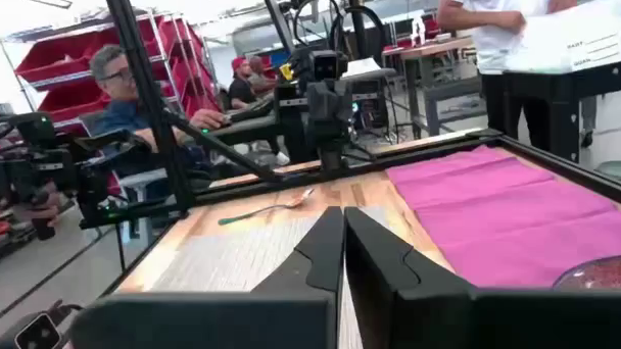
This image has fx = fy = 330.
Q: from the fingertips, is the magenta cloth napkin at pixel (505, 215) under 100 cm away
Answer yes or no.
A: Yes.
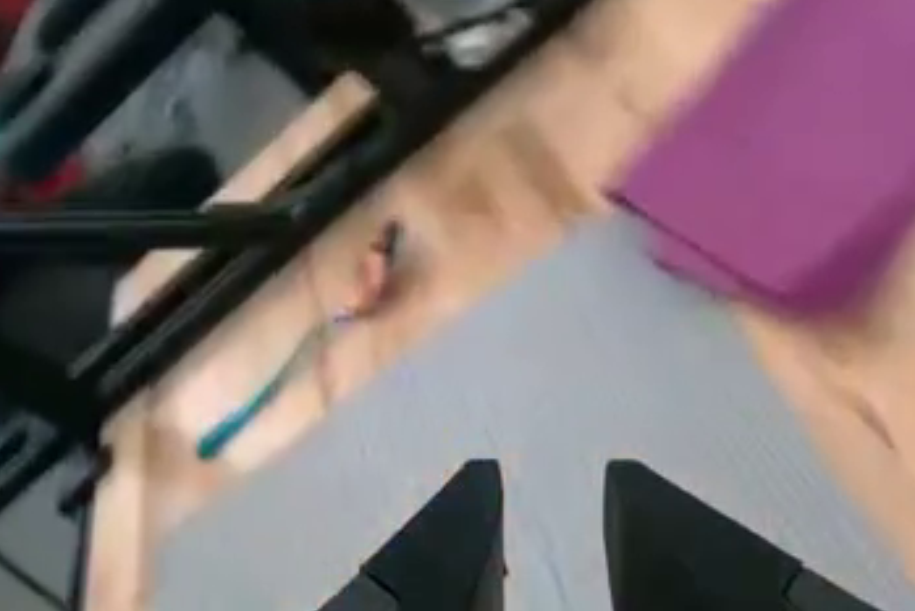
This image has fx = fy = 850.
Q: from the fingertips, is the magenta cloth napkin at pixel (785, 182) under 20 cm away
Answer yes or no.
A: No.
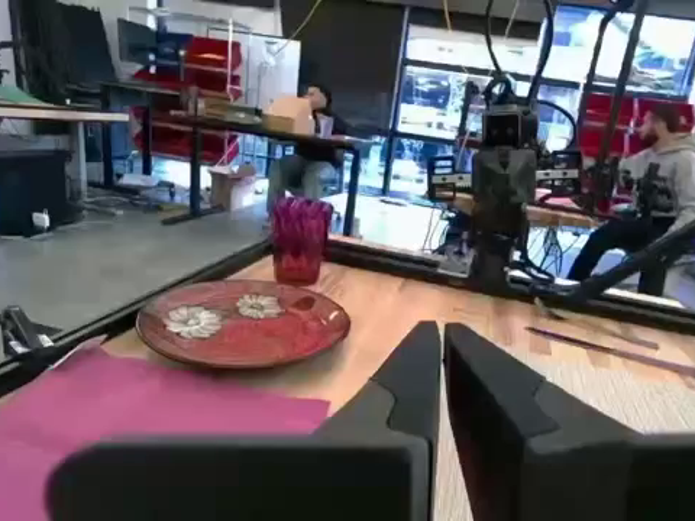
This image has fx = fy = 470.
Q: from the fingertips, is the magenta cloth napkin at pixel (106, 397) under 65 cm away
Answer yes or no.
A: Yes.
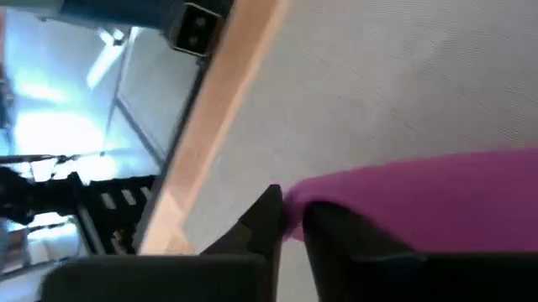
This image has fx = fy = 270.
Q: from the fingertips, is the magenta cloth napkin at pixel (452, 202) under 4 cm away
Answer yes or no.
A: No.
